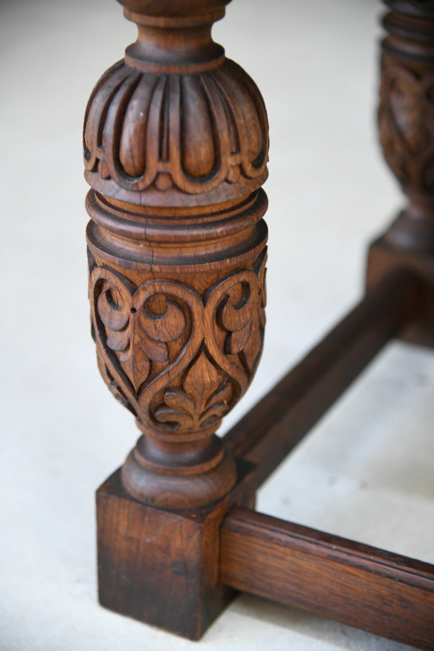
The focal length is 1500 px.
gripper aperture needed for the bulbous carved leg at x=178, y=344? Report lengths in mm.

approx. 96 mm

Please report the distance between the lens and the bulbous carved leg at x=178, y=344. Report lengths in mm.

approx. 864 mm

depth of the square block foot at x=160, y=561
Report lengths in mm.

approx. 934 mm

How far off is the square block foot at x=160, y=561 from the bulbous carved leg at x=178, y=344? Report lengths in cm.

approx. 15 cm

